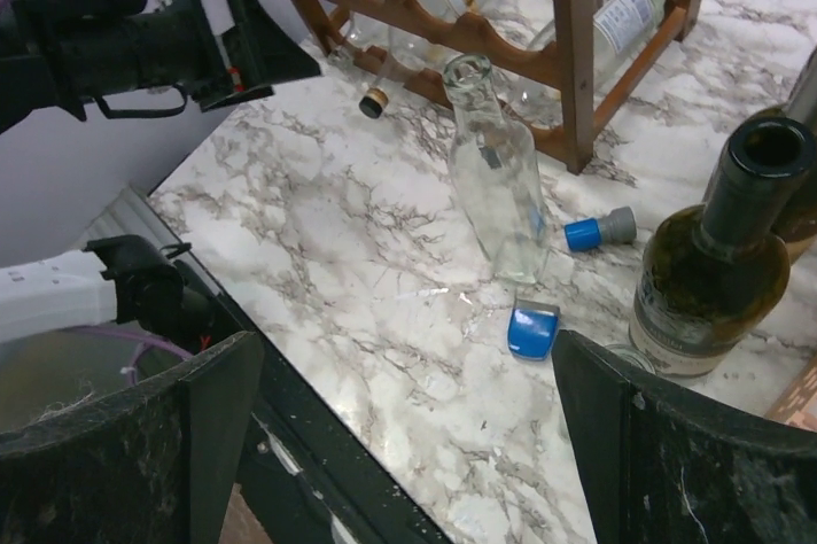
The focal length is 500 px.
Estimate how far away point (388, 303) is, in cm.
54.2
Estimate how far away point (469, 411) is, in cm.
47.2
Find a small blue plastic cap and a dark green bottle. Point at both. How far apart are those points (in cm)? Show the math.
Small blue plastic cap: pixel (583, 238), depth ≈ 48.0 cm
Dark green bottle: pixel (712, 284), depth ≈ 25.7 cm
Offset in the image plane ≈ 4.2 cm
Depth offset = 48.0 − 25.7 = 22.3 cm
Distance = √(offset in the image plane² + depth offset²) = √(4.2² + 22.3²) = 22.7 cm
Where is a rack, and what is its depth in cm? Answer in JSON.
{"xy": [557, 65], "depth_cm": 41.9}
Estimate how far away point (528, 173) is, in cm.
36.4
